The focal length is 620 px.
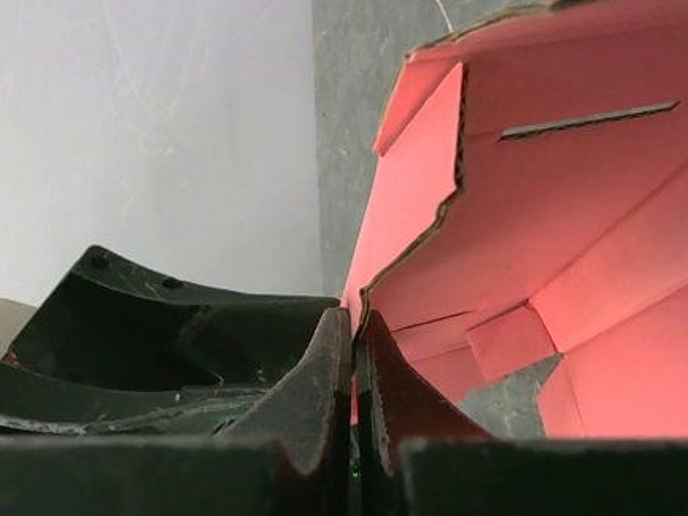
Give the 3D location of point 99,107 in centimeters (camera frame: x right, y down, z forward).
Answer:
(-26.2, -16.2, 66.9)

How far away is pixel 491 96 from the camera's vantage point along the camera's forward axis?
9.9 centimetres

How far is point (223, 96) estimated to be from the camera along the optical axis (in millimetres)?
692

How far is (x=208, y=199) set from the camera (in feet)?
2.373

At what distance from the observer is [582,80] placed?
9.9cm

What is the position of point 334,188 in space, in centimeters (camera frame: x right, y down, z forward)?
(-0.9, -6.6, 58.6)

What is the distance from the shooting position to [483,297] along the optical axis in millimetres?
186

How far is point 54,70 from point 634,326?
64.7 centimetres

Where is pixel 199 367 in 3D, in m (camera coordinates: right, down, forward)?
(-0.064, 0.049, 0.280)

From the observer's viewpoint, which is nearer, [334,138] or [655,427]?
[655,427]

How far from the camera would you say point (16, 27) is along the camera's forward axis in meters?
0.627

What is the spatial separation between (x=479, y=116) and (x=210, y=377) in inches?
8.37

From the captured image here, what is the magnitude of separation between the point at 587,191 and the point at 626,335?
0.201 feet

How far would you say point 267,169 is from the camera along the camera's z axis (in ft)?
2.380

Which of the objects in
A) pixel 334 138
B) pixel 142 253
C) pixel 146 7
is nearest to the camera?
pixel 334 138

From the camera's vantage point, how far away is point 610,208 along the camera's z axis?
0.149 metres

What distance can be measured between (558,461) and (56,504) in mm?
27

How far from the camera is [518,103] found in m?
0.102

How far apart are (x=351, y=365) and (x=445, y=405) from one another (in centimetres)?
2.5

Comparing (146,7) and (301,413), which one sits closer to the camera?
(301,413)

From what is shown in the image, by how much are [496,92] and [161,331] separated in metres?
0.209

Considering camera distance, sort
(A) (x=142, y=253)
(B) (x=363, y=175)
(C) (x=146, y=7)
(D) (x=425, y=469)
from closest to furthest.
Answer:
1. (D) (x=425, y=469)
2. (B) (x=363, y=175)
3. (C) (x=146, y=7)
4. (A) (x=142, y=253)

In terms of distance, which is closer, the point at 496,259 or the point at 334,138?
the point at 496,259
